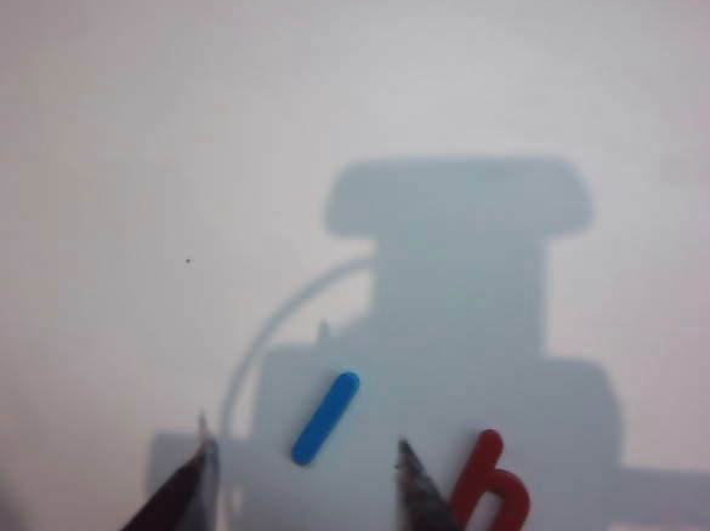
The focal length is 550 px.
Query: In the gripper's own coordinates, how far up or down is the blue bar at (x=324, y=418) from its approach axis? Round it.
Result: It's 0.06 m down in the gripper's frame.
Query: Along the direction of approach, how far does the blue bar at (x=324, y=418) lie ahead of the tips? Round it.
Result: 0.06 m more.
